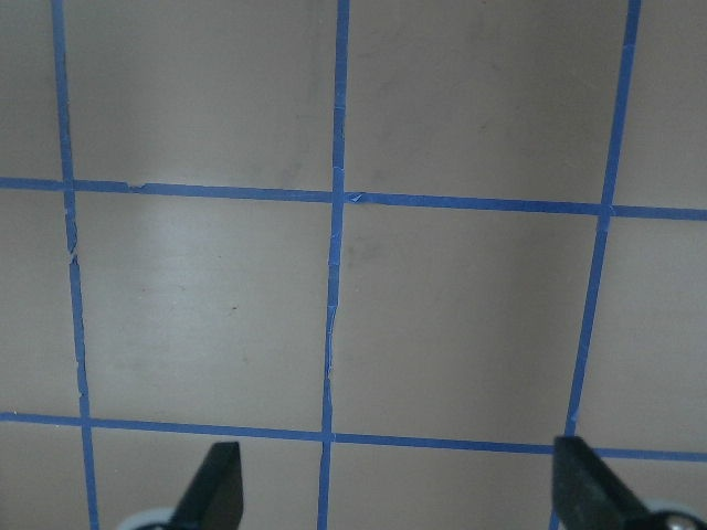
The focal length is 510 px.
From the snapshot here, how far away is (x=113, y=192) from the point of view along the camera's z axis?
0.464 metres

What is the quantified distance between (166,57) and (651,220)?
44.7 cm

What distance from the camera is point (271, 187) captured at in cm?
45.9

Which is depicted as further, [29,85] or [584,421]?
[584,421]

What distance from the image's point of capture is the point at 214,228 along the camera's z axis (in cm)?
46.9

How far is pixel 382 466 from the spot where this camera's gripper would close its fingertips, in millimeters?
385

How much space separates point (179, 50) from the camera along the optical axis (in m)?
0.436

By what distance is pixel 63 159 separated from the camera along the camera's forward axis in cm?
45.9

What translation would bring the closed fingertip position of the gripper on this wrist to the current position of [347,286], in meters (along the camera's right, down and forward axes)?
(-0.019, -0.039, 0.317)

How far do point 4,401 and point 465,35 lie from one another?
55.9 centimetres

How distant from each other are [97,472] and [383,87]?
0.476 metres

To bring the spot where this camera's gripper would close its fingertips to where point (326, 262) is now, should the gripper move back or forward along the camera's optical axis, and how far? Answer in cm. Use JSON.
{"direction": "forward", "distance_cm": 31.2}

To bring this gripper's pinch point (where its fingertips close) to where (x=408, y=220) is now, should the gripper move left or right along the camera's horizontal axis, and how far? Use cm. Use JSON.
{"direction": "right", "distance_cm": 3.6}

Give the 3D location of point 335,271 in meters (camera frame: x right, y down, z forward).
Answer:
(-0.018, 0.004, 0.474)

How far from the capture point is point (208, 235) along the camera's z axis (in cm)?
47.1

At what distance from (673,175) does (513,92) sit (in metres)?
0.159

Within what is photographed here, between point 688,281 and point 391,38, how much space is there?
0.344 m

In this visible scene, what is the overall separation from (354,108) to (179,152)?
0.523 ft

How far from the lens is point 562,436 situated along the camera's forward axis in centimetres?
50.3

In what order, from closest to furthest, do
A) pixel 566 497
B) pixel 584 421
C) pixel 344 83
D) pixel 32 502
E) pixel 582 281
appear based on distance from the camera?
pixel 566 497 → pixel 344 83 → pixel 582 281 → pixel 584 421 → pixel 32 502

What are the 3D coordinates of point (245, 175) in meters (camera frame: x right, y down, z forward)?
(-0.097, -0.082, 0.457)

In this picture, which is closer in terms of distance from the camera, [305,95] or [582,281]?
[305,95]

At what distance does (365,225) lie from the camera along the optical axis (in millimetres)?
464

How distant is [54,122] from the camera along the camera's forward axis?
0.452 metres

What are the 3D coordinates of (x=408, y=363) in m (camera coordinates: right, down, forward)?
(0.051, 0.093, 0.492)

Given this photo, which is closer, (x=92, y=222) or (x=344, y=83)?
(x=344, y=83)

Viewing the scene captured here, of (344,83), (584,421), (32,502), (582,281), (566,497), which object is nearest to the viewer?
(566,497)
